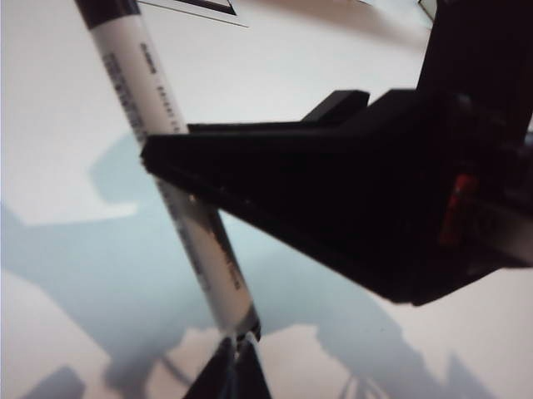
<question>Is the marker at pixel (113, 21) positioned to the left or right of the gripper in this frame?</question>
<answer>left</answer>
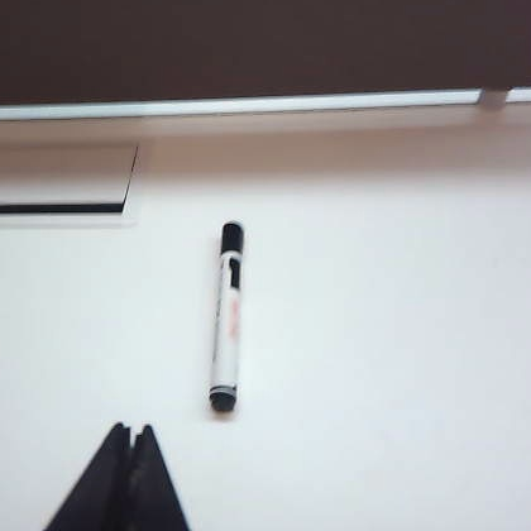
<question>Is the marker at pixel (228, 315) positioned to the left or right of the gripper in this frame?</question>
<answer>right</answer>
